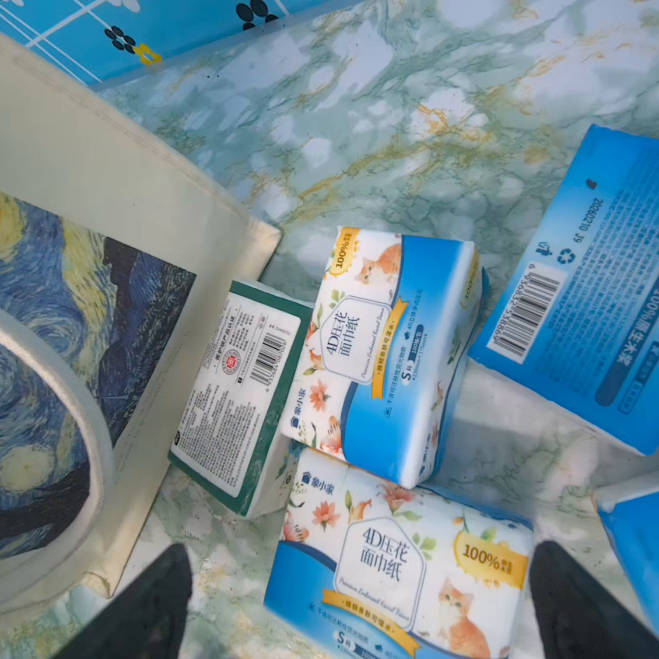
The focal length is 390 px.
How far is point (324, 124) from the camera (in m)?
0.366
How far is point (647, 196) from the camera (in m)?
0.185
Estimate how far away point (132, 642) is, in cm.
7.2
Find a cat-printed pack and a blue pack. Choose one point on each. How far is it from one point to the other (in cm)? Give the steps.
Cat-printed pack: at (400, 576), depth ≈ 19.7 cm
Blue pack: at (628, 284), depth ≈ 18.0 cm
Gap in the image plane ≈ 17.0 cm
Depth gap = 19.7 - 18.0 = 1.7 cm
Total distance = sqrt(gap in the image plane^2 + depth gap^2) = sqrt(17.0^2 + 1.7^2) = 17.1 cm
